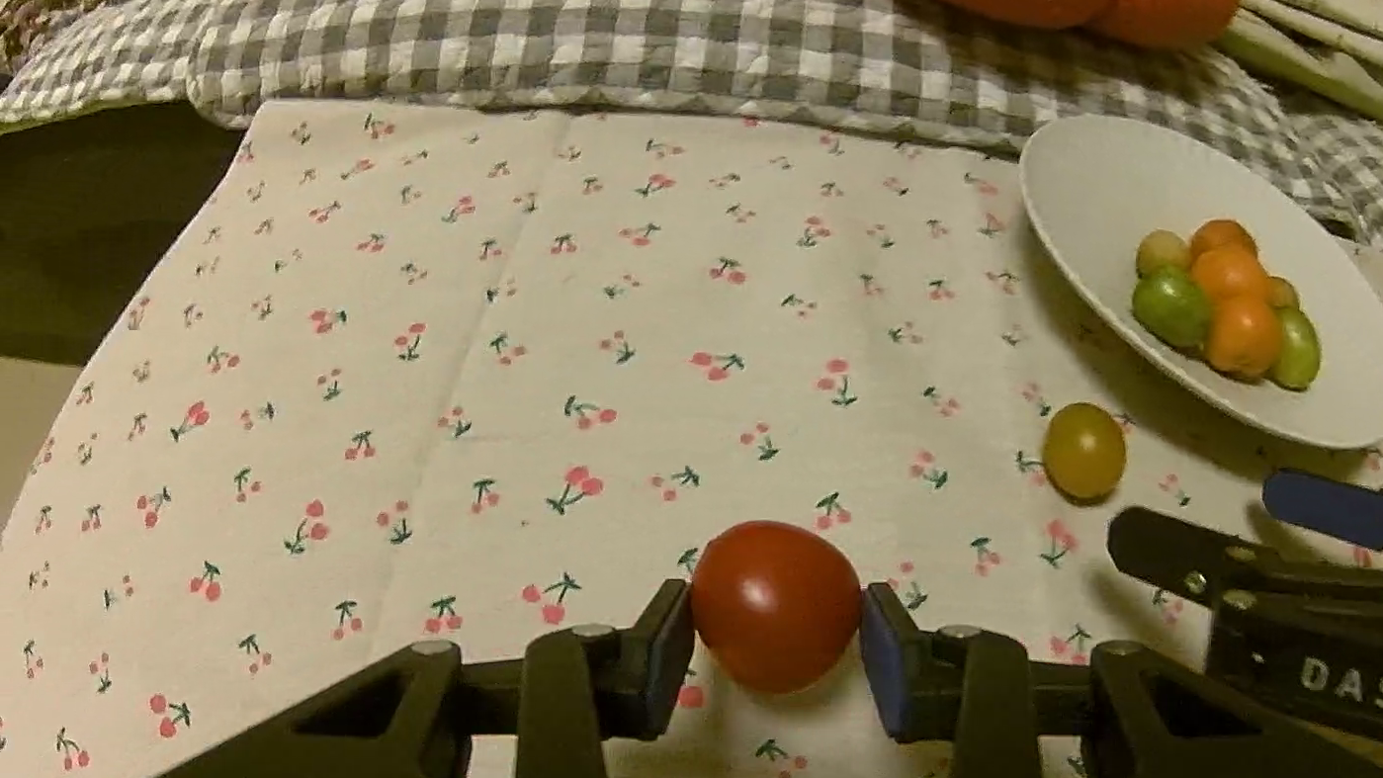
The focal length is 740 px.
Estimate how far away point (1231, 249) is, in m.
0.276
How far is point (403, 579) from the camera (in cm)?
18.9
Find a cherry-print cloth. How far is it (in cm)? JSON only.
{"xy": [455, 374], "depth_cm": 23.4}
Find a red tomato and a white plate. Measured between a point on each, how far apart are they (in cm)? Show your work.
Red tomato: at (774, 597), depth ≈ 14.1 cm
White plate: at (1103, 182), depth ≈ 31.9 cm
Difference across the image ≈ 21.8 cm
Depth difference = 31.9 − 14.1 = 17.8 cm
Straight-line distance = √(difference across the image² + depth difference²) = √(21.8² + 17.8²) = 28.1 cm
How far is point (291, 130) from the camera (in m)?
0.298
